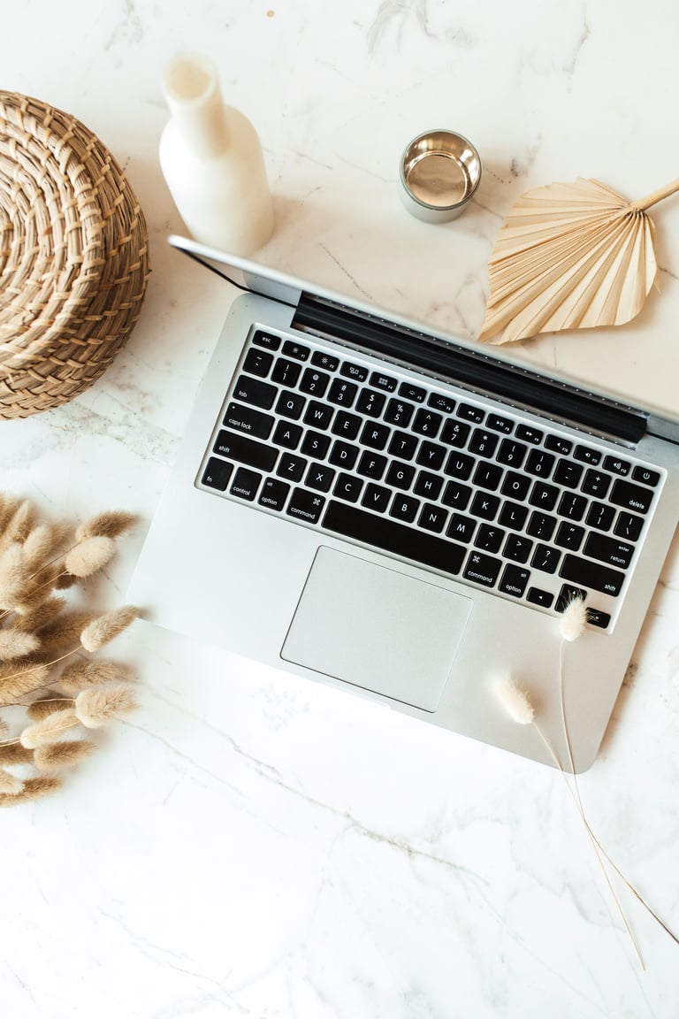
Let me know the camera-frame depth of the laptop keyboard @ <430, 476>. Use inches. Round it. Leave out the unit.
24
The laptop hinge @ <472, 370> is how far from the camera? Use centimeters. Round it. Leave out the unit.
58
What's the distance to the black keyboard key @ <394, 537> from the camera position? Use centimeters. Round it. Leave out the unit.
61
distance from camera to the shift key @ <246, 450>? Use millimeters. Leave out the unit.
599
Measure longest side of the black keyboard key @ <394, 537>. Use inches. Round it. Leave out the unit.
4
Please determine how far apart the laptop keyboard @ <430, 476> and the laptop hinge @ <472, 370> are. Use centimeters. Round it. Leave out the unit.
7
